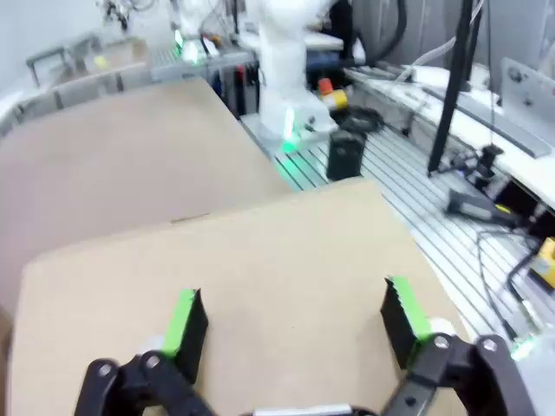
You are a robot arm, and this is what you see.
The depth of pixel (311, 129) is 77 cm.
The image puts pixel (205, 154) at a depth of 47 cm.
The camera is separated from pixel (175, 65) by 136 cm.
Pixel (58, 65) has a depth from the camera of 157 cm.
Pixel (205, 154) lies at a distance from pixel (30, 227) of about 28 cm.
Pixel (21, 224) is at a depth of 34 cm.
